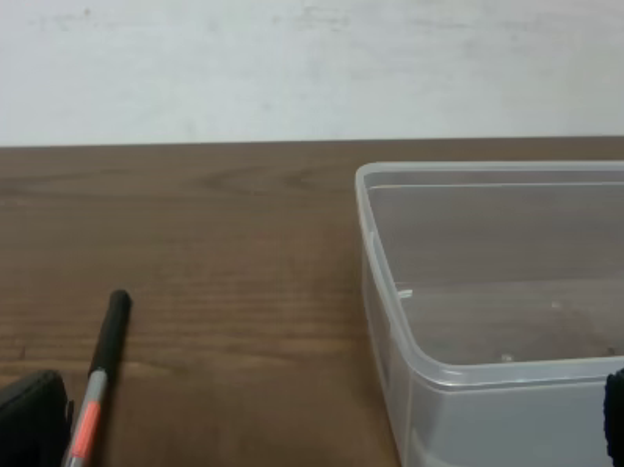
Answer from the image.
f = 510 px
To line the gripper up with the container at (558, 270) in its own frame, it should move 0.163 metres to the right and 0.146 metres down.
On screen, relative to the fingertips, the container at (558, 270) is higher.
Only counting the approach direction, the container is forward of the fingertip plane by 0.273 metres.
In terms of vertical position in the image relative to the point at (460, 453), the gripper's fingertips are further up.
